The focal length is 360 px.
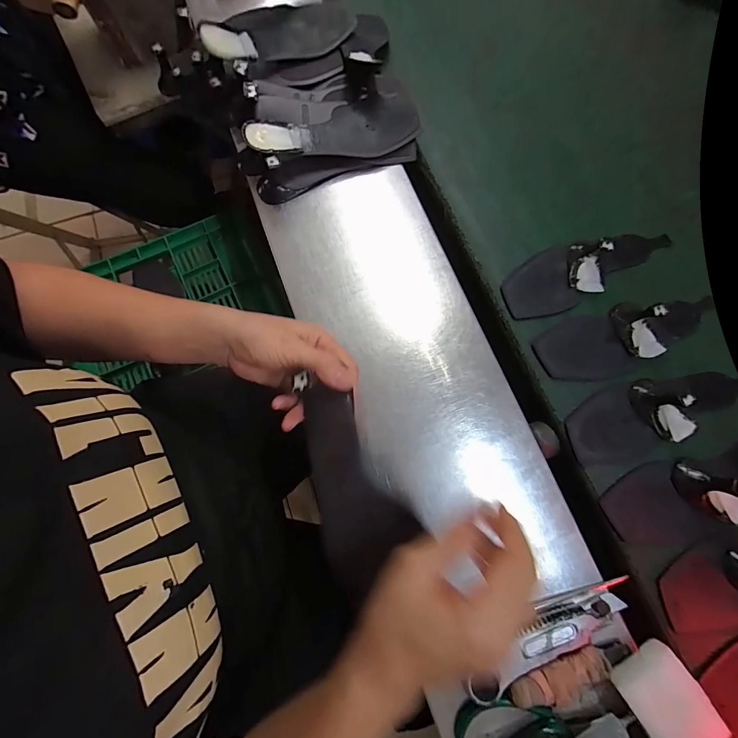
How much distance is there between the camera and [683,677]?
0.303m

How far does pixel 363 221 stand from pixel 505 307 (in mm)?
205

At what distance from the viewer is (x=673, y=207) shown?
488mm

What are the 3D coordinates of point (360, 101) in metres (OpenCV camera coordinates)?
(-0.011, -0.352, 0.478)

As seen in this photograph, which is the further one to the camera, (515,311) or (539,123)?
(539,123)

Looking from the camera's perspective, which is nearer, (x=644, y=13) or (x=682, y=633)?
(x=682, y=633)

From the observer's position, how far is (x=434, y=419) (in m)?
0.391

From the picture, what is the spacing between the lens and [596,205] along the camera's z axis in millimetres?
494

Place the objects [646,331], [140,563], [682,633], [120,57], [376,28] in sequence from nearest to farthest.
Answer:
1. [140,563]
2. [682,633]
3. [646,331]
4. [376,28]
5. [120,57]

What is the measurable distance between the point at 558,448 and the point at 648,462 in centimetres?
9.4

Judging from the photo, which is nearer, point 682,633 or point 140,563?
point 140,563

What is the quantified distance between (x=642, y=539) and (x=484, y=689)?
0.714 feet

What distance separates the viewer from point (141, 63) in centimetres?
67.3

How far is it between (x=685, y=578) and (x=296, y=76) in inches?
29.47

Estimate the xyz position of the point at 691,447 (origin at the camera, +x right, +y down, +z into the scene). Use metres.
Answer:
(0.353, 0.086, 0.398)

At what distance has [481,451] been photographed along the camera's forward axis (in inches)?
14.99

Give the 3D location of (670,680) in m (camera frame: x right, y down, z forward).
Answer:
(0.251, 0.260, 0.303)

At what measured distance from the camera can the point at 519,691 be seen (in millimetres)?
311

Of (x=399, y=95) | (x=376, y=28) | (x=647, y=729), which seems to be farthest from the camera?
(x=376, y=28)

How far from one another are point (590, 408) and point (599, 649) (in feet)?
0.753

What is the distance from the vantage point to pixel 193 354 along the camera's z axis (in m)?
0.327

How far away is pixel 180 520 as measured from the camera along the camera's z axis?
0.758 feet

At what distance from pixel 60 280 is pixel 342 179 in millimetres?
333
